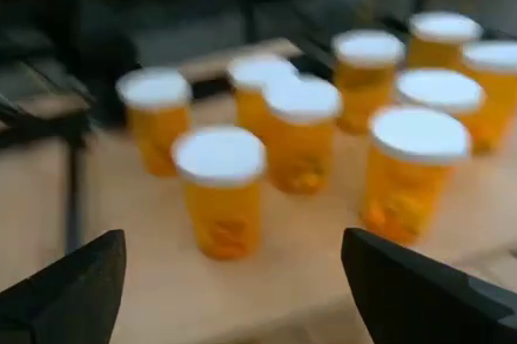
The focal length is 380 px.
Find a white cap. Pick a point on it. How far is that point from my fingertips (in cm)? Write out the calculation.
Where the fingertips would meet: at (241, 243), depth ~ 10.9 cm
White cap: at (217, 153), depth ~ 19.8 cm
Forward = object depth - fingertip depth = 19.8 - 10.9 = 8.9 cm
Right of the fingertips ~ -0.3 cm
Down from the fingertips ~ -3.2 cm
Distance = sqrt(forward**2 + right**2 + down**2) = sqrt(8.9**2 + (-0.3)**2 + (-3.2)**2) = 9.5 cm
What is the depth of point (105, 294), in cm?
8.8
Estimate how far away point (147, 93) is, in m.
0.266
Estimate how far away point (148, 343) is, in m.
0.191
